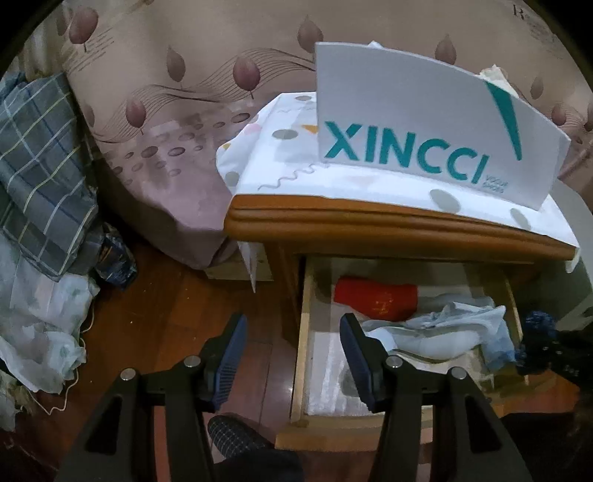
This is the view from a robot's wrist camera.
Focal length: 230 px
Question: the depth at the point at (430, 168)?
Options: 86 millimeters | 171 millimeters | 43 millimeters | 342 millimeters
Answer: 171 millimeters

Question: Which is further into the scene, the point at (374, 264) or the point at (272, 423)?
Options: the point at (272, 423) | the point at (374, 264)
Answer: the point at (272, 423)

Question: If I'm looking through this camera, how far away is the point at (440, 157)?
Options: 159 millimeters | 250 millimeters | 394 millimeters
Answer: 159 millimeters

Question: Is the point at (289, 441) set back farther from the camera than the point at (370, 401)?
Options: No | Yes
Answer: Yes

